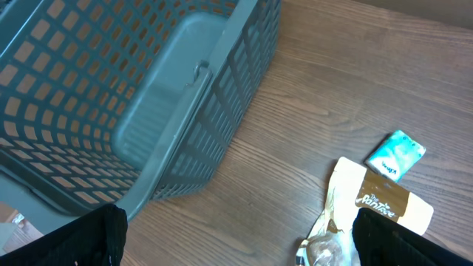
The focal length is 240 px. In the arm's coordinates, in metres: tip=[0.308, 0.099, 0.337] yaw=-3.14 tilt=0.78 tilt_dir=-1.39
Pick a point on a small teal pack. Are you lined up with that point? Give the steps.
Small teal pack: pixel (400, 151)
Where the gripper would land if lowered straight down: (268, 212)
Error right in the image ~ 0.211 m
Error up in the image ~ 0.094 m
Image right, in the arm's axes = (cos(yaw), sin(yaw)) = (cos(-3.14), sin(-3.14)) = (-1.000, -0.002)
Image up, in the arm's axes = (-sin(yaw), cos(yaw)) = (0.002, -1.000)
Move = error right * image right + error up * image up = 0.211 * (-1.000, -0.002) + 0.094 * (0.002, -1.000) = (-0.211, -0.094) m
Goal = tip + move = (0.308, 0.099) + (-0.211, -0.094) = (0.097, 0.005) m
Length of the move = sqrt((-0.211)**2 + (-0.094)**2) = 0.231 m
Lined up (within 0.02 m)? 0.231 >= 0.02, so no
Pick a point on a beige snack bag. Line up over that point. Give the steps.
Beige snack bag: pixel (360, 189)
Where the gripper would land if lowered straight down: (268, 212)
Error right in the image ~ 0.140 m
Error up in the image ~ 0.035 m
Image right, in the arm's axes = (cos(yaw), sin(yaw)) = (cos(-3.14), sin(-3.14)) = (-1.000, -0.002)
Image up, in the arm's axes = (-sin(yaw), cos(yaw)) = (0.002, -1.000)
Move = error right * image right + error up * image up = 0.140 * (-1.000, -0.002) + 0.035 * (0.002, -1.000) = (-0.140, -0.035) m
Goal = tip + move = (0.308, 0.099) + (-0.140, -0.035) = (0.168, 0.064) m
Length of the move = sqrt((-0.140)**2 + (-0.035)**2) = 0.144 m
Lined up before moving (within 0.02 m)? 0.144 >= 0.02, so no
